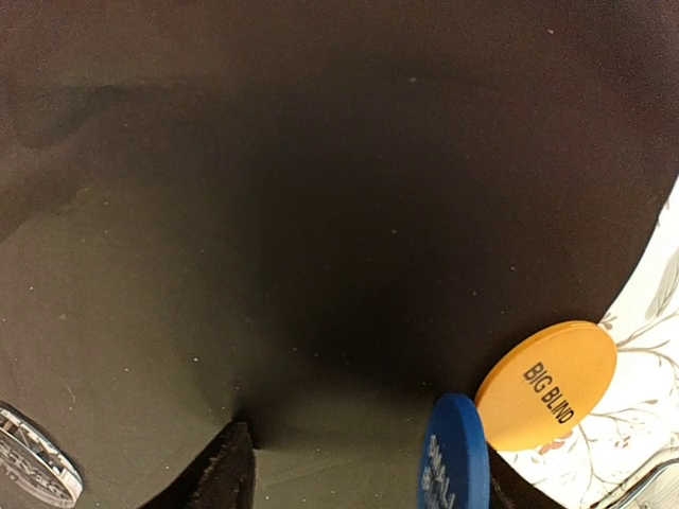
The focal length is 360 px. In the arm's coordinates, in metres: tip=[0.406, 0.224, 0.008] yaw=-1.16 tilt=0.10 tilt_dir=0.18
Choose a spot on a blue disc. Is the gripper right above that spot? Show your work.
Blue disc: pixel (453, 463)
Going straight down, the gripper lands at: (345, 437)
Offset right in the picture ≈ 0.023 m
Offset up in the picture ≈ 0.013 m (measured parallel to the ground, though from here the point appears below the landing spot)
Picture right, in the arm's axes = (cos(yaw), sin(yaw)) = (cos(-1.16), sin(-1.16)) = (0.399, -0.917)
Picture up, in the arm's axes = (-sin(yaw), cos(yaw)) = (0.917, 0.399)
Move = offset right × picture right + offset up × picture up = 0.023 × (0.399, -0.917) + 0.013 × (0.917, 0.399) = (0.021, -0.016) m
New position = tip + move = (0.406, 0.224) + (0.021, -0.016) = (0.427, 0.208) m
Length of the move = √(0.021² + (-0.016)²) = 0.026 m
Lined up (within 0.02 m)? 0.026 ≥ 0.02, so no
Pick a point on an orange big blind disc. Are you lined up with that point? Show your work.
Orange big blind disc: pixel (545, 386)
Going straight down, the gripper lands at: (345, 437)
Offset right in the picture ≈ 0.056 m
Offset up in the picture ≈ 0.015 m
Picture right, in the arm's axes = (cos(yaw), sin(yaw)) = (cos(-1.16), sin(-1.16)) = (0.399, -0.917)
Picture up, in the arm's axes = (-sin(yaw), cos(yaw)) = (0.917, 0.399)
Move = offset right × picture right + offset up × picture up = 0.056 × (0.399, -0.917) + 0.015 × (0.917, 0.399) = (0.036, -0.045) m
New position = tip + move = (0.406, 0.224) + (0.036, -0.045) = (0.442, 0.179) m
Length of the move = √(0.036² + (-0.045)²) = 0.058 m
Lined up (within 0.02 m)? 0.058 ≥ 0.02, so no
